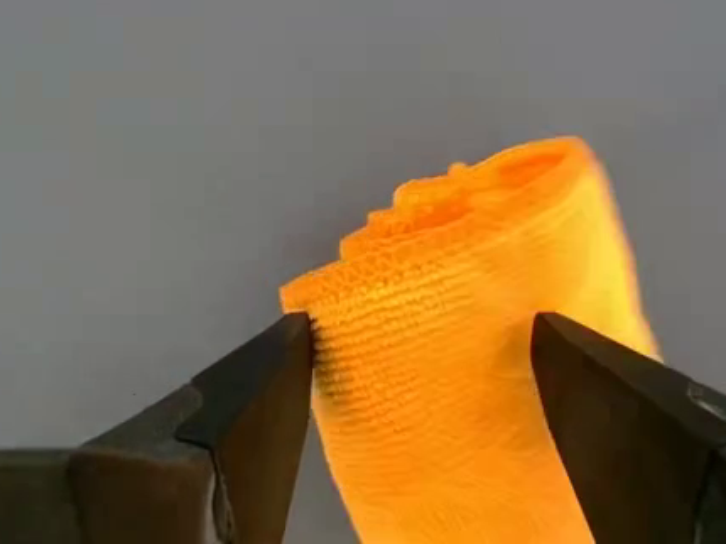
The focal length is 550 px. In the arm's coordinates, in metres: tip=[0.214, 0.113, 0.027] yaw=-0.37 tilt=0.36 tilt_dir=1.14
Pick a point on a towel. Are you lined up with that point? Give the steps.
Towel: pixel (495, 245)
Going straight down, the gripper lands at: (421, 341)
Offset right in the image ≈ 0.012 m
Offset up in the image ≈ 0.019 m
Image right, in the arm's axes = (cos(yaw), sin(yaw)) = (cos(-0.37), sin(-0.37)) = (0.932, -0.362)
Image up, in the arm's axes = (-sin(yaw), cos(yaw)) = (0.362, 0.932)
Move = offset right × image right + offset up × image up = 0.012 × (0.932, -0.362) + 0.019 × (0.362, 0.932) = (0.018, 0.013) m
Target = tip + move = (0.214, 0.113) + (0.018, 0.013) = (0.232, 0.126) m
Length of the move = √(0.018² + 0.013²) = 0.022 m
Lined up (within 0.02 m)? 0.022 ≥ 0.02, so no
